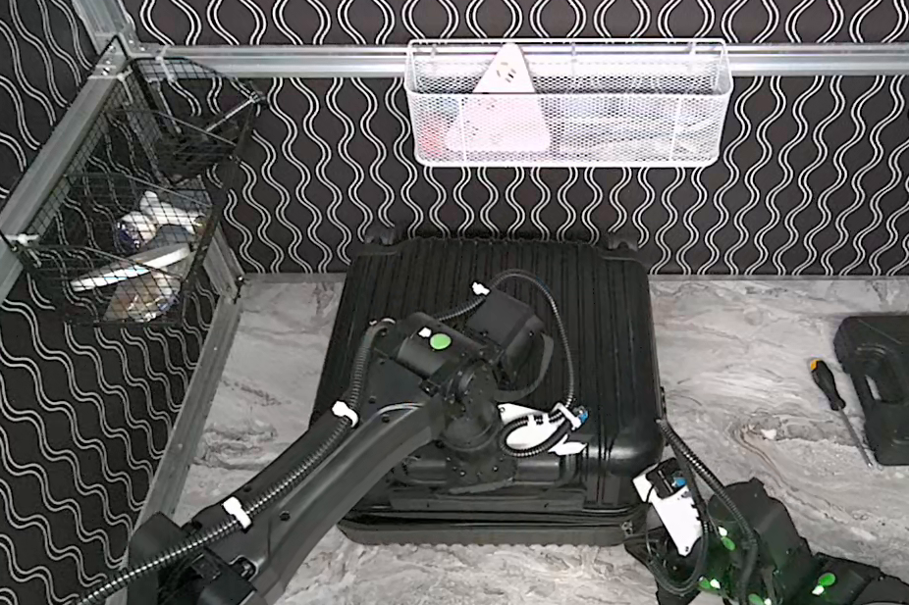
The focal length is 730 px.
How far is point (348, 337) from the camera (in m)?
0.87
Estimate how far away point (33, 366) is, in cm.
79.2
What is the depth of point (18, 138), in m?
0.77
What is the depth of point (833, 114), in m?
1.04
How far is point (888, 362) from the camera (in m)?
1.05
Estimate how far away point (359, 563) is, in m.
0.92
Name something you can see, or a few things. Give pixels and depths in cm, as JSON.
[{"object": "pink triangular card", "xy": [504, 115], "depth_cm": 88.5}, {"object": "silver items in black basket", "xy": [153, 241], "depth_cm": 87.2}, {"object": "black handled screwdriver", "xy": [825, 377], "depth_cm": 108.2}, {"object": "black wire corner basket", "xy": [118, 226], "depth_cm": 85.6}, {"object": "aluminium frame crossbar", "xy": [147, 57], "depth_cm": 92.8}]
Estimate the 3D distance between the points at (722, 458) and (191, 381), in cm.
81.7
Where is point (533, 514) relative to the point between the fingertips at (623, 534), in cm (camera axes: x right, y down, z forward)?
-10.3, -2.5, -0.6
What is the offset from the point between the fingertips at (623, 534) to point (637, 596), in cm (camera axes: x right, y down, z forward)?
2.3, 9.0, 5.9
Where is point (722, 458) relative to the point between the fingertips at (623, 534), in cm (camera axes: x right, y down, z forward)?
15.8, -6.2, 18.1
